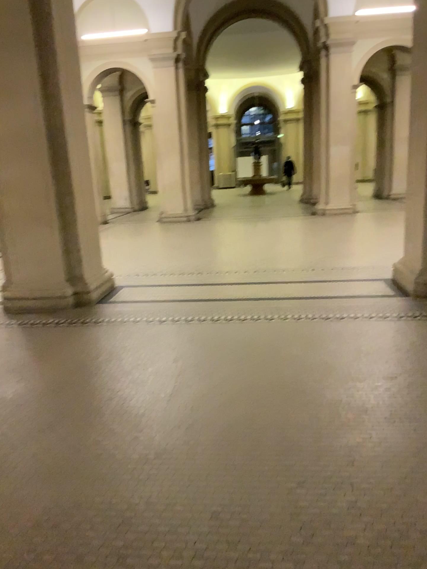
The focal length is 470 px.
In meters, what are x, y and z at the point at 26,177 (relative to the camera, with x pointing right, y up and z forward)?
(-1.87, 1.06, 4.73)

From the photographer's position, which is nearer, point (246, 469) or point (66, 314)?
point (246, 469)

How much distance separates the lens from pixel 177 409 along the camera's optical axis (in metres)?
2.79

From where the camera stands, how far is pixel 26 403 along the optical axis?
9.72ft

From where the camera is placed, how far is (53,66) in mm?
4701

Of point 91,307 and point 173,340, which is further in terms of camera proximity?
point 91,307

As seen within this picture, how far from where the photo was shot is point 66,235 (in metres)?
4.89

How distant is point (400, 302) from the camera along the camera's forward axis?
4733 millimetres

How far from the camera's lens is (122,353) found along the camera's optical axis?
368cm

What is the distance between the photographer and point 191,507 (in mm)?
1964

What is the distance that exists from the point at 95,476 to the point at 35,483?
270mm

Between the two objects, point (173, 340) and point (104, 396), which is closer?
point (104, 396)

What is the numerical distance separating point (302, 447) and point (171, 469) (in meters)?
0.65

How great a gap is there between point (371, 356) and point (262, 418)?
1206mm

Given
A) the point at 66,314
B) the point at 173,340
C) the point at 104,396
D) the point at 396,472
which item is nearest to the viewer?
the point at 396,472

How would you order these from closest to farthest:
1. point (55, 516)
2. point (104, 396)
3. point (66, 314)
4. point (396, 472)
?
point (55, 516), point (396, 472), point (104, 396), point (66, 314)

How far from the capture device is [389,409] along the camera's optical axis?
105 inches

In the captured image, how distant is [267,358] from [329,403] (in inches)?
30.5

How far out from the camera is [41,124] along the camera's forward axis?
4.68 m

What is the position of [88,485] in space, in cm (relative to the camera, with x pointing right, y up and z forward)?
(-56, -90, 214)

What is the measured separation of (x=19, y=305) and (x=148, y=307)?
53.9 inches

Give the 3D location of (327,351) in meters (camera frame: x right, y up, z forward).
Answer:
(0.85, -0.51, 3.57)

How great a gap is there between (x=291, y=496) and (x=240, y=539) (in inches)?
12.7
